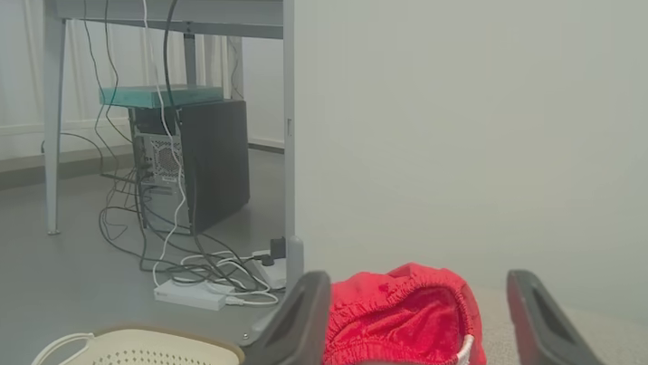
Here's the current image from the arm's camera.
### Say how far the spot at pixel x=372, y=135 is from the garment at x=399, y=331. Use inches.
24.9

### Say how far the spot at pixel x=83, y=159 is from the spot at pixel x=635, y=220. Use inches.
93.2

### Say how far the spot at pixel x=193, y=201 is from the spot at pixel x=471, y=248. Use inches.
43.9

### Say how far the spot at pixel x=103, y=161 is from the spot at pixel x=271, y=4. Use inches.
67.9

